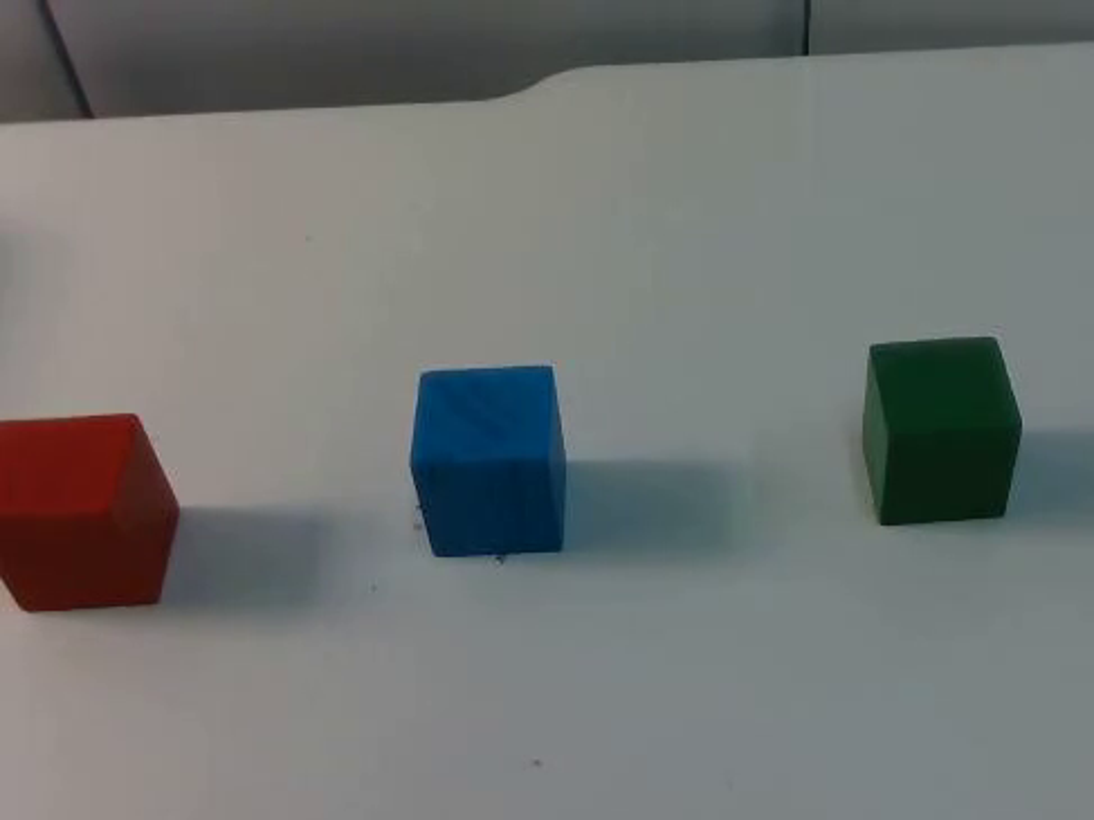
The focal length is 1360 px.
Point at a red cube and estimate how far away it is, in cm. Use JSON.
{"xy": [81, 511], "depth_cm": 46.7}
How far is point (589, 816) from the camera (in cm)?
44.3
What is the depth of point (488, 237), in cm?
65.0
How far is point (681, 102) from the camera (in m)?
0.723
